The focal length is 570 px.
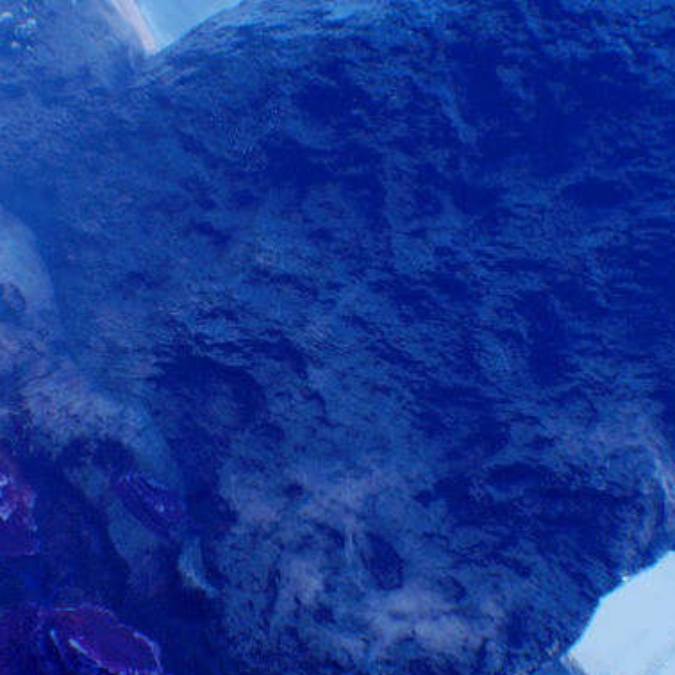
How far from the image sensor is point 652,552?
6130 mm

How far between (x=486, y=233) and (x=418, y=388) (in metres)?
1.99

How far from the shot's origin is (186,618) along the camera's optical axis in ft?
18.0

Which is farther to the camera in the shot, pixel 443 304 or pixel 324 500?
pixel 443 304

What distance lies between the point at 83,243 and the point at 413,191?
441 cm

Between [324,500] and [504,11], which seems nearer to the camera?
[324,500]

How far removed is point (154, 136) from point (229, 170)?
1112 millimetres

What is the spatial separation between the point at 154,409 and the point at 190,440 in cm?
56

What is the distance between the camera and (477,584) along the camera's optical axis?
5691mm

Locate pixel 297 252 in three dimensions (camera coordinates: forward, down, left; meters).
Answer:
(6.88, -1.02, 0.52)

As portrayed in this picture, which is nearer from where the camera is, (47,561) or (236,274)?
(47,561)

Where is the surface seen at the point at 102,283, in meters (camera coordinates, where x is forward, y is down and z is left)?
(7.38, -0.73, 3.19)

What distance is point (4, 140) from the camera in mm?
7494

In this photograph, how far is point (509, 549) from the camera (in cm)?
584

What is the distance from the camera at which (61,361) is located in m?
6.74

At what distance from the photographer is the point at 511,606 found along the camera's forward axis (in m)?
5.60

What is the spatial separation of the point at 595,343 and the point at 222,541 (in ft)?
14.8

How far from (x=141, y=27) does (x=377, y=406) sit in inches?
302

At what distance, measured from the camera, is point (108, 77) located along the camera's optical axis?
761cm

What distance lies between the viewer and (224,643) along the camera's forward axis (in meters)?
5.13

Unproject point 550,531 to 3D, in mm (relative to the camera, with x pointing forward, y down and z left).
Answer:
(5843, 1891, -2029)

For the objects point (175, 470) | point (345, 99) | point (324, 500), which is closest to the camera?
point (324, 500)

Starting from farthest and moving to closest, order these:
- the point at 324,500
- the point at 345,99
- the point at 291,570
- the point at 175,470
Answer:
the point at 345,99 > the point at 175,470 > the point at 324,500 > the point at 291,570
